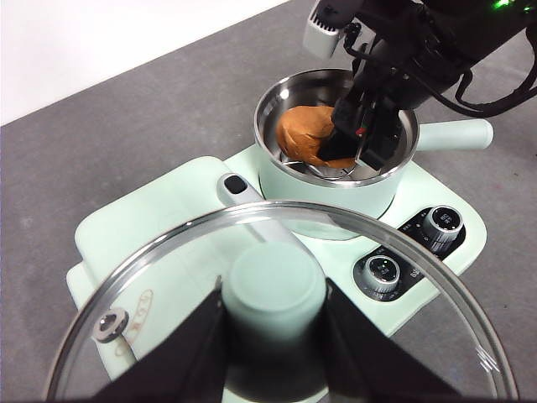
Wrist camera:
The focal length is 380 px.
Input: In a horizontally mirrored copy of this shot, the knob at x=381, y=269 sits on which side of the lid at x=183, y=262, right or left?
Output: Left.
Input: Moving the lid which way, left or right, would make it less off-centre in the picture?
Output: Right.
